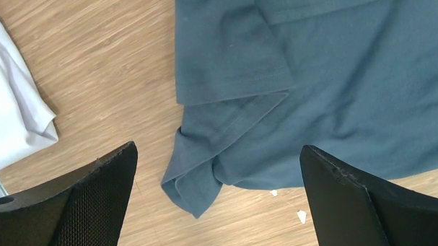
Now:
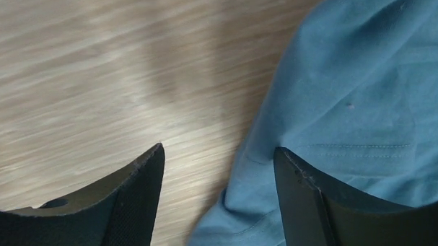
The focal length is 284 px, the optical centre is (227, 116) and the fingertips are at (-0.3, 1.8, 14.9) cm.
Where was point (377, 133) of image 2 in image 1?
[257, 63]
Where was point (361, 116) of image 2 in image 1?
[243, 53]
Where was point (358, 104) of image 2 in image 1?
[236, 44]
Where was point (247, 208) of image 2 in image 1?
[195, 133]
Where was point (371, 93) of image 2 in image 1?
[242, 36]
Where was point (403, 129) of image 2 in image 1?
[273, 58]
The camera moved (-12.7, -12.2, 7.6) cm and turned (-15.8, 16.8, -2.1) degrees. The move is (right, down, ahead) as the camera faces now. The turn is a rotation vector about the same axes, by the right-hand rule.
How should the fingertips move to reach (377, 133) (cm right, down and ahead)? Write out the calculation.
Same point in image 1: (257, 63)
Lens distortion: small
With the camera's turn undone = (257, 63) rotated by (15.8, -16.8, 2.1) degrees = (175, -27)
Parallax in x = 175 - 377 = -202 px
Pixels from centre = 175 - 227 = -52 px
Depth = (focal length · move right - pixels from centre · move ahead) / parallax = (284 · (-12.7) - (-52) · 7.6) / (-202) = (-3606.8 - (-395.2)) / (-202) = -3211.6 / (-202) = 15.9 cm
Right of the camera = (x - centre x) · depth / focal length = (377 - 227) · 15.9 / 284 = 8.4 cm
Down from the camera = (y - centre y) · depth / focal length = (133 - 116) · 15.9 / 284 = 1.0 cm
Offset = (right, down, depth) - fingertips = (8.4, 1.0, 15.9) - (-0.3, 1.8, 14.9) = (8.7, -0.8, 1.0) cm
Between the fingers? no
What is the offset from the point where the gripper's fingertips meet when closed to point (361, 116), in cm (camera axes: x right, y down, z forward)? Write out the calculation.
Same point in image 1: (243, 53)
Lens distortion: small
With the camera's turn undone = (243, 53) rotated by (15.8, -16.8, 2.1) degrees = (159, -42)
Parallax in x = 159 - 361 = -202 px
Pixels from centre = 159 - 227 = -68 px
Depth = (focal length · move right - pixels from centre · move ahead) / parallax = (284 · (-12.7) - (-68) · 7.6) / (-202) = (-3606.8 - (-516.8)) / (-202) = -3090 / (-202) = 15.3 cm
Right of the camera = (x - centre x) · depth / focal length = (361 - 227) · 15.3 / 284 = 7.2 cm
Down from the camera = (y - centre y) · depth / focal length = (116 - 116) · 15.3 / 284 = 0.0 cm
Offset = (right, down, depth) - fingertips = (7.2, 0.0, 15.3) - (-0.3, 1.8, 14.9) = (7.5, -1.8, 0.4) cm
Between the fingers? no
